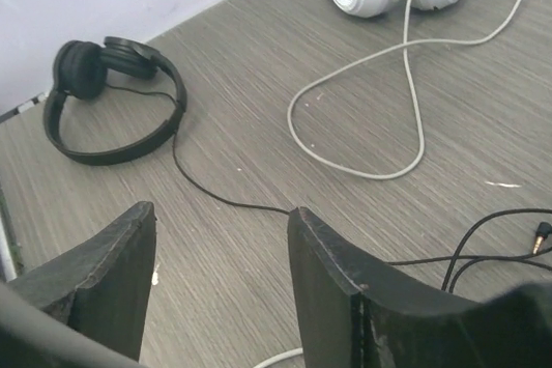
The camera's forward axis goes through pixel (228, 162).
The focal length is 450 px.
(1) Report the 3D vector pointing from the gripper's fingertips to the black headset. Axes: x right, y down, z forward. Units: metres.
Solution: (-0.160, -0.134, 0.363)
